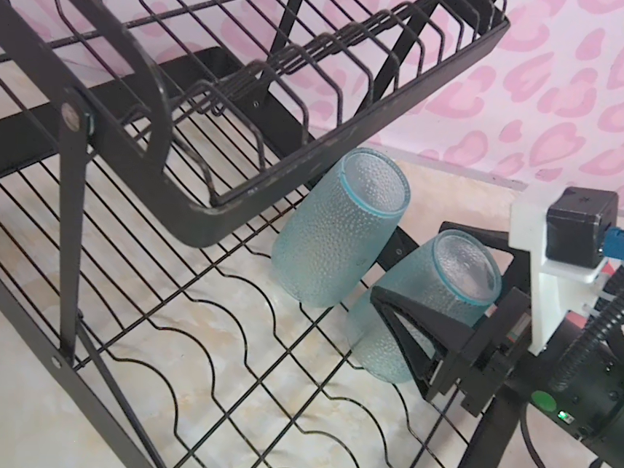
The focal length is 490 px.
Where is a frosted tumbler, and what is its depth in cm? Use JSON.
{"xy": [340, 228], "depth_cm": 35.1}
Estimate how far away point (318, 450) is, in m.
0.364
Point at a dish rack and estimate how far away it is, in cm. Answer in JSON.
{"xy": [180, 331], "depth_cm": 36.5}
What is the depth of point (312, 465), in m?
0.357
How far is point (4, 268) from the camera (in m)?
0.350
